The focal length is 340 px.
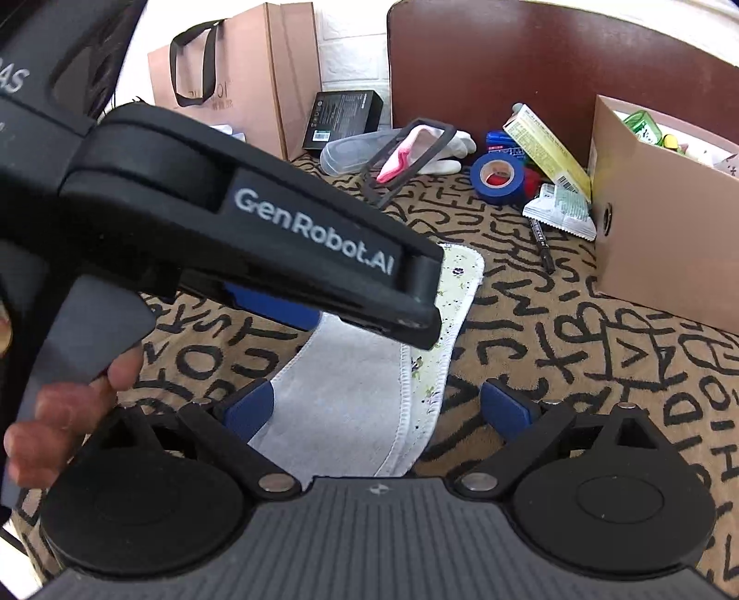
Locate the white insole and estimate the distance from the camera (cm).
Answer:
(342,397), 16.0 cm

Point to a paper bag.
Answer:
[240,74]

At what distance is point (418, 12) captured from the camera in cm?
35.4

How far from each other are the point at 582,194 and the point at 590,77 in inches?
7.24

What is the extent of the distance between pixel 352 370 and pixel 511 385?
81mm

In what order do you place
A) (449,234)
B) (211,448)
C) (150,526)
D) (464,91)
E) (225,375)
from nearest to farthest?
(150,526) < (211,448) < (225,375) < (449,234) < (464,91)

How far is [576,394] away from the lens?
154 mm

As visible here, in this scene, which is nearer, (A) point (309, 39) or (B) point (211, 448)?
(B) point (211, 448)

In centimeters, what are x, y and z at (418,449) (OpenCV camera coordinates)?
(1.7, 6.4, 13.7)

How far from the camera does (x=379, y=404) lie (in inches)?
6.11

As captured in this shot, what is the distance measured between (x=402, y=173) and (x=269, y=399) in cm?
25.2

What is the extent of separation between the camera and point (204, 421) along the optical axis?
7.7cm

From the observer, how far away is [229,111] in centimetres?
44.5

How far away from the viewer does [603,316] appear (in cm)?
19.8

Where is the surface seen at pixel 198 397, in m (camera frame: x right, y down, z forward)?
(-0.100, 0.054, 0.168)

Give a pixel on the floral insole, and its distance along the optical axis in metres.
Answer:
(455, 296), 0.211 metres

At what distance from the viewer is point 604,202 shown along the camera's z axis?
23.9cm

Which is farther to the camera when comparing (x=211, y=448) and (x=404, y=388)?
(x=404, y=388)

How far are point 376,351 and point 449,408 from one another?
4.9cm

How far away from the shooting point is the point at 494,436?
143 millimetres
